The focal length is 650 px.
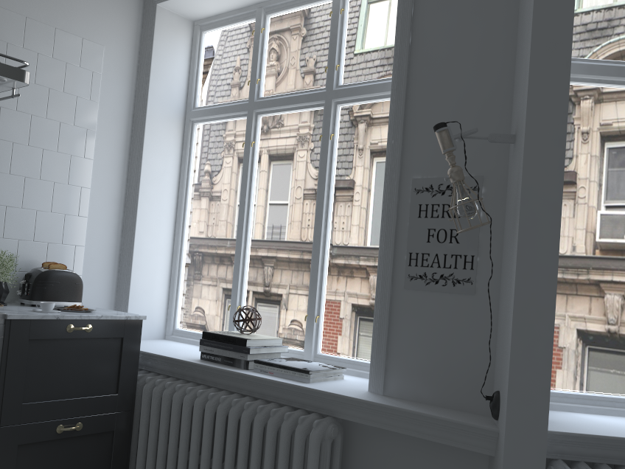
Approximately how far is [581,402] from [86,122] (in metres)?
2.91

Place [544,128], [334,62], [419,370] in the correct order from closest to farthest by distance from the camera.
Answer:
[544,128] < [419,370] < [334,62]

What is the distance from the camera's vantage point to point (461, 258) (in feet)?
8.35

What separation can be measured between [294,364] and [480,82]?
1467mm

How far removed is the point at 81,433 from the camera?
9.94 feet

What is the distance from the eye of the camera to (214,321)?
3.87 m

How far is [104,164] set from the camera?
3.81m

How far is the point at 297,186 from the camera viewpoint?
3575mm

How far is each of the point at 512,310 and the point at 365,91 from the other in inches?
62.0

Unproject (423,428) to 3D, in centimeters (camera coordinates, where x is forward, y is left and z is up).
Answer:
(243, -41, -72)

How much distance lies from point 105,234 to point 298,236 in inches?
46.4

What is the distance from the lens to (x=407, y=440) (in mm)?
2613

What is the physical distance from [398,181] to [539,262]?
31.3 inches

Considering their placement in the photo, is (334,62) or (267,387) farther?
(334,62)

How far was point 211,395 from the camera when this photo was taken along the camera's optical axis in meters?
3.00

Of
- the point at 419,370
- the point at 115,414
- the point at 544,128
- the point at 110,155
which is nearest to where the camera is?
the point at 544,128

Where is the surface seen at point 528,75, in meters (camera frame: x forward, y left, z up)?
(2.18, -0.71, 0.52)

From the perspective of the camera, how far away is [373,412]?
8.41 feet

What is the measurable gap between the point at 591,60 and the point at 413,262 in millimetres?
1147

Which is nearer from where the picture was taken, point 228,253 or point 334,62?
point 334,62

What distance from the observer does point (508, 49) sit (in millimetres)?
2522

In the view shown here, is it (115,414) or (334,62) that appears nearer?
(115,414)

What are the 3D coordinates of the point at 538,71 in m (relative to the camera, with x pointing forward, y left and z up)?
(2.17, -0.74, 0.54)
